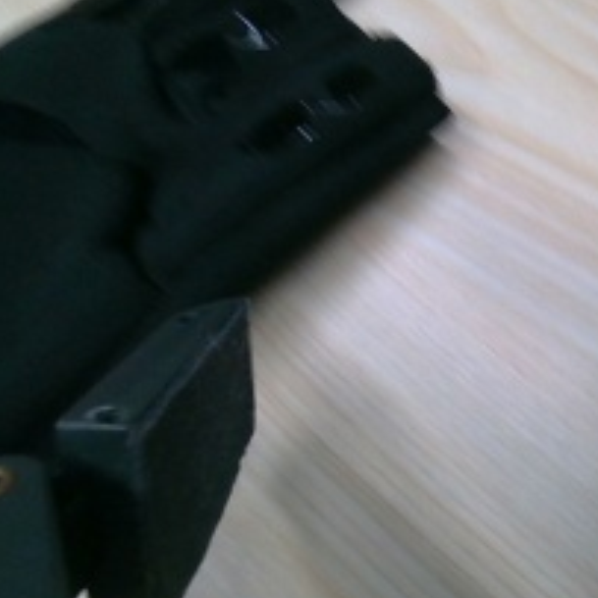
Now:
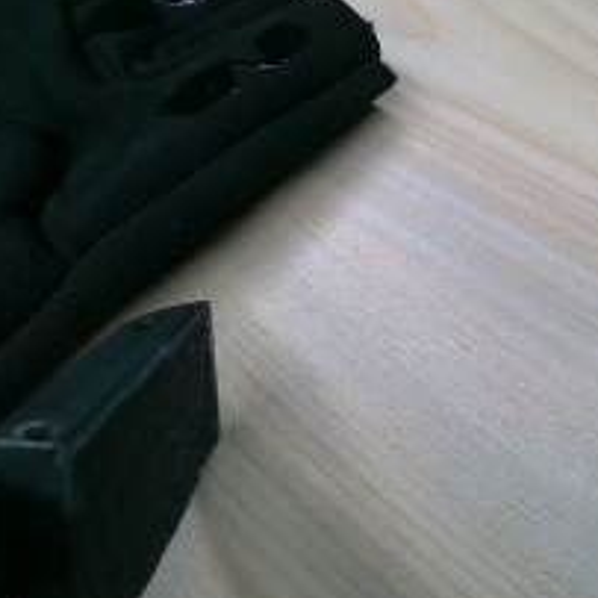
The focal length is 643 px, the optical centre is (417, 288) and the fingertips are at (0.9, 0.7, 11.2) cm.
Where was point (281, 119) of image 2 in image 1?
[348, 155]
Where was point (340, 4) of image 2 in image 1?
[403, 48]
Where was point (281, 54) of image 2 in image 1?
[346, 92]
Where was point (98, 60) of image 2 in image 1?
[178, 98]
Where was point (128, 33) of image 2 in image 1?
[204, 72]
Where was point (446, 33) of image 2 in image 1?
[497, 69]
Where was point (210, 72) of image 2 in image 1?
[281, 109]
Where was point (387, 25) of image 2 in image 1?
[441, 60]
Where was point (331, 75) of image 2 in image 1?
[392, 110]
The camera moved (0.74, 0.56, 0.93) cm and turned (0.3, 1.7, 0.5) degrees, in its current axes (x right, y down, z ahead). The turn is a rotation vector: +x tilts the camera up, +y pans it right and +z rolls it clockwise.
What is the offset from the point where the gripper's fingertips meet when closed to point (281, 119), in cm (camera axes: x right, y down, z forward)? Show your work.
Same point in image 1: (348, 155)
Lens distortion: small
Corrected for the turn = (348, 155) rotated by (-0.3, -1.7, -0.5) degrees = (328, 159)
Disparity in x = 328 - 281 = 47 px
Pixels from centre = 328 - 417 = -89 px
Depth = (focal length * move right - pixels from centre * move ahead) / disparity = (643 * 0.74 - (-89) * 0.93) / 47 = (475.82 - (-82.77)) / 47 = 558.59 / 47 = 11.9 cm
Right of the camera = (x - centre x) * depth / focal length = (281 - 417) * 11.9 / 643 = -2.5 cm
Down from the camera = (y - centre y) * depth / focal length = (119 - 288) * 11.9 / 643 = -3.1 cm
From the fingertips = (right, down, depth) - fingertips = (-2.5, -3.1, 11.9) - (0.9, 0.7, 11.2) = (-3.4, -3.8, 0.7) cm
Between the fingers? no
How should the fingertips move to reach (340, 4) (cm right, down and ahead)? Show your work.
Same point in image 1: (403, 48)
Lens distortion: small
Corrected for the turn = (403, 48) rotated by (-0.3, -1.7, -0.5) degrees = (382, 52)
Disparity in y = 52 - 4 = 48 px
Pixels from centre = 52 - 288 = -236 px
Depth = (focal length * move down - pixels from centre * move ahead) / disparity = (643 * 0.56 - (-236) * 0.93) / 48 = (360.08 - (-219.48)) / 48 = 579.56 / 48 = 12.1 cm
Right of the camera = (x - centre x) * depth / focal length = (340 - 417) * 12.1 / 643 = -1.4 cm
Down from the camera = (y - centre y) * depth / focal length = (4 - 288) * 12.1 / 643 = -5.3 cm
From the fingertips = (right, down, depth) - fingertips = (-1.4, -5.3, 12.1) - (0.9, 0.7, 11.2) = (-2.3, -6.0, 0.9) cm
Between the fingers? no
